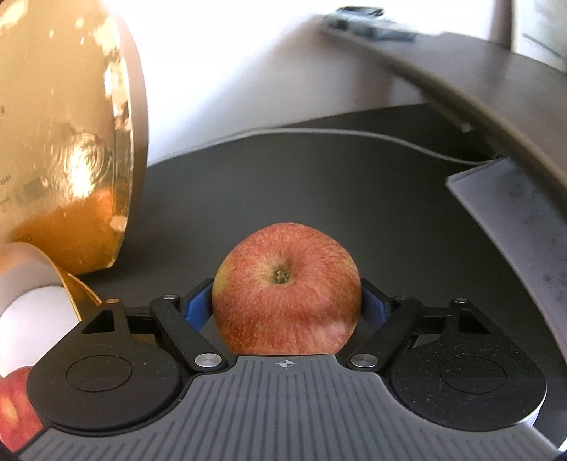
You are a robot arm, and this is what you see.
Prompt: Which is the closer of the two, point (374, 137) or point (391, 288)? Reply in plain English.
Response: point (391, 288)

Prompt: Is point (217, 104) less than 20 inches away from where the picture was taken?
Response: Yes.

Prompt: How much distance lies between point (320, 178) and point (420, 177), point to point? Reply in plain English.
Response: That's roughly 4.2 inches.

